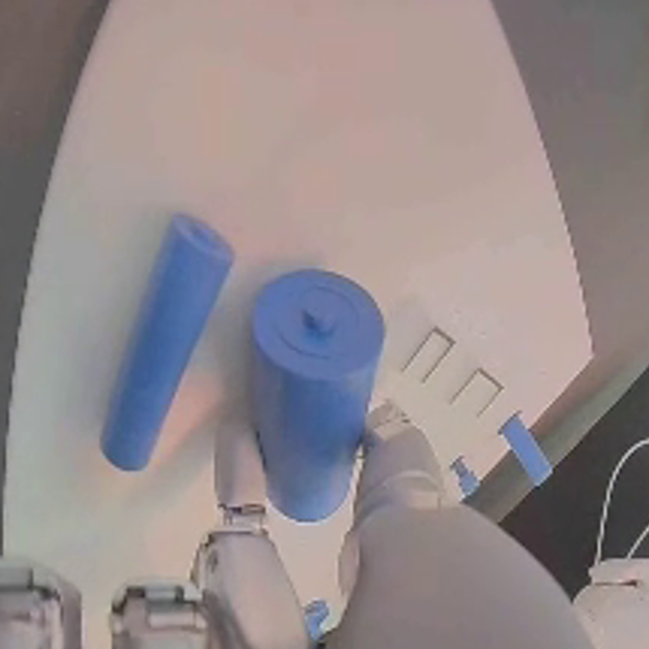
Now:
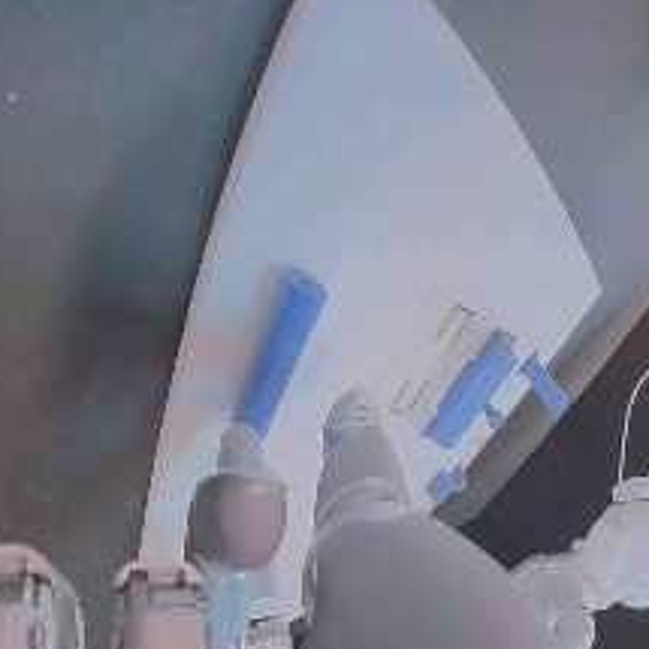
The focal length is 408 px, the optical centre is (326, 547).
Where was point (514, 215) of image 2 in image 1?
[512, 227]
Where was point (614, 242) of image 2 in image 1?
[612, 300]
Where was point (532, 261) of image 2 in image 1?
[527, 295]
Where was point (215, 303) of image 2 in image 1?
[74, 249]
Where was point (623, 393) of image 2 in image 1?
[603, 470]
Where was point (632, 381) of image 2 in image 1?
[614, 458]
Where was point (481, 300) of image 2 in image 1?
[464, 327]
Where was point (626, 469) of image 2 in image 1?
[604, 549]
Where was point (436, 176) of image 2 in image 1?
[416, 133]
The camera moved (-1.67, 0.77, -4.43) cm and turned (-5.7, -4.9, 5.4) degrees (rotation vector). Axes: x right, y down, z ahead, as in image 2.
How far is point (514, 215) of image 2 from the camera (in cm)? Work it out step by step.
Match in image 1: (512, 227)
Lens distortion: too large to triangulate
Estimated depth ~ 15.9 cm
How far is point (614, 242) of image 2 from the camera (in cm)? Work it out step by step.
Match in image 1: (612, 300)
Lens distortion: too large to triangulate
Estimated depth ~ 25.6 cm
